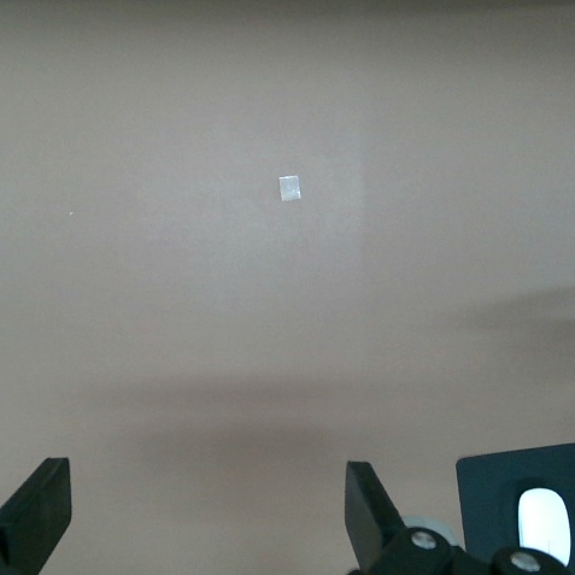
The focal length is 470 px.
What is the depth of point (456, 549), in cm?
10.4
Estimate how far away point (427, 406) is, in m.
0.594
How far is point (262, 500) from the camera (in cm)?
60.4
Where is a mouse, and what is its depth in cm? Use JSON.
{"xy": [540, 526], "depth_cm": 58.0}
